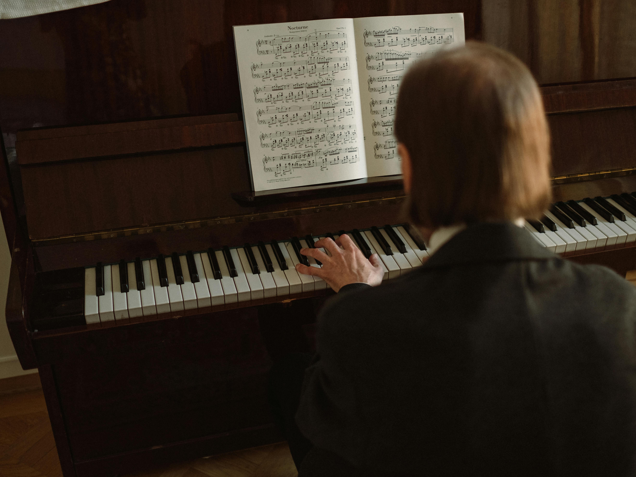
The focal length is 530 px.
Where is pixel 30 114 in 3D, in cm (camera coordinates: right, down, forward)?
(-80, -35, 151)

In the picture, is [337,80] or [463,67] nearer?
[463,67]

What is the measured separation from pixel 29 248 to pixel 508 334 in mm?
1318

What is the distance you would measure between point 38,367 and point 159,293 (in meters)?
0.35

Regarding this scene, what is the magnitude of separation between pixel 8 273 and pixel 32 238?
812 mm

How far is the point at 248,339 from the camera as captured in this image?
5.39 feet

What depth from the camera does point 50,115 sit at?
5.01 ft

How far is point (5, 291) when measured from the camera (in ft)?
7.15

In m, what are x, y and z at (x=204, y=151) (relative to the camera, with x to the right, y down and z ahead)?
(-0.34, -0.26, 1.60)

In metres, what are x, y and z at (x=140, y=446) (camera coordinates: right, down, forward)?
(-0.61, 0.71, 1.84)

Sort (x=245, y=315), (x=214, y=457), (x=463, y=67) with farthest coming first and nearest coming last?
(x=214, y=457) > (x=245, y=315) > (x=463, y=67)

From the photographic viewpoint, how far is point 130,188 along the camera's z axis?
1.56 metres

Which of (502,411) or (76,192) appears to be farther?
(76,192)

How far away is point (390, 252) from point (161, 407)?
0.92 m

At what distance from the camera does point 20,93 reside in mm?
1491

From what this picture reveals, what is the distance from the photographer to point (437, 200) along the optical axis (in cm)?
75

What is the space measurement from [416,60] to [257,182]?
22.2 inches

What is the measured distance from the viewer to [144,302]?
139 centimetres

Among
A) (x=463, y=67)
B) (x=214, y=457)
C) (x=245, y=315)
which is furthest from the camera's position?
(x=214, y=457)

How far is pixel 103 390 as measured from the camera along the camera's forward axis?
166 cm

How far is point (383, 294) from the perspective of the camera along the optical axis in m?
0.74

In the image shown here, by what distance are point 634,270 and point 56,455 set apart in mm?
2911

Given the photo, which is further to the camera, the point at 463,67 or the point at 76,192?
the point at 76,192
